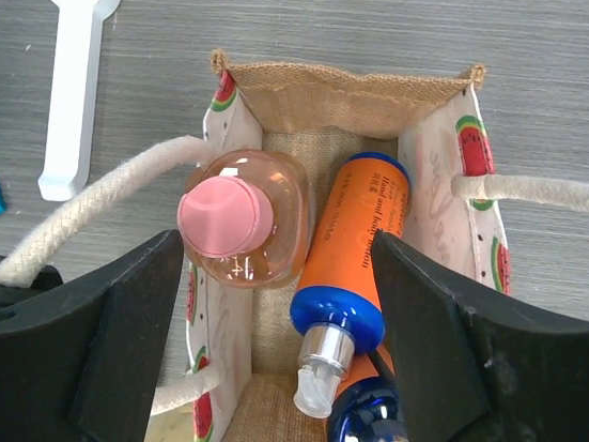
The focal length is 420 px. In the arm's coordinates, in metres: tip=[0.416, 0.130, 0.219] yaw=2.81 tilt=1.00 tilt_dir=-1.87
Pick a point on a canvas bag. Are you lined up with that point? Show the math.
Canvas bag: at (320, 115)
Going straight down, the gripper lands at: (280, 240)
Gap right in the picture ≈ 0.023 m
Gap up in the picture ≈ 0.081 m
Picture right, in the arm's axes = (cos(yaw), sin(yaw)) = (cos(2.81), sin(2.81)) = (-0.946, 0.326)
Picture up, in the arm's axes = (-sin(yaw), cos(yaw)) = (-0.326, -0.946)
Move = gap right · picture right + gap up · picture up = 0.023 · (-0.946, 0.326) + 0.081 · (-0.326, -0.946) = (-0.048, -0.069) m
Target = tip + move = (0.416, 0.130) + (-0.048, -0.069) = (0.368, 0.061) m
Length of the move = √((-0.048)² + (-0.069)²) = 0.084 m
Lined up (within 0.02 m)? 0.084 ≥ 0.02, so no
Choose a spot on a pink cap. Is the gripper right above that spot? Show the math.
Pink cap: at (225, 214)
Going straight down, the gripper lands at: (280, 240)
Gap right in the picture ≈ -0.018 m
Gap up in the picture ≈ 0.009 m
Picture right, in the arm's axes = (cos(yaw), sin(yaw)) = (cos(2.81), sin(2.81)) = (-0.946, 0.326)
Picture up, in the arm's axes = (-sin(yaw), cos(yaw)) = (-0.326, -0.946)
Move = gap right · picture right + gap up · picture up = -0.018 · (-0.946, 0.326) + 0.009 · (-0.326, -0.946) = (0.014, -0.014) m
Target = tip + move = (0.416, 0.130) + (0.014, -0.014) = (0.430, 0.116) m
Length of the move = √(0.014² + (-0.014)²) = 0.01980 m
Lined up (within 0.02 m)? 0.01980 < 0.02, so yes
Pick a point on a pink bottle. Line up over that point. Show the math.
Pink bottle: at (246, 212)
Going straight down, the gripper lands at: (280, 240)
Gap right in the picture ≈ -0.010 m
Gap up in the picture ≈ 0.009 m
Picture right, in the arm's axes = (cos(yaw), sin(yaw)) = (cos(2.81), sin(2.81)) = (-0.946, 0.326)
Picture up, in the arm's axes = (-sin(yaw), cos(yaw)) = (-0.326, -0.946)
Move = gap right · picture right + gap up · picture up = -0.010 · (-0.946, 0.326) + 0.009 · (-0.326, -0.946) = (0.007, -0.012) m
Target = tip + move = (0.416, 0.130) + (0.007, -0.012) = (0.423, 0.118) m
Length of the move = √(0.007² + (-0.012)²) = 0.014 m
Lined up already (within 0.02 m)? 0.014 < 0.02, so yes
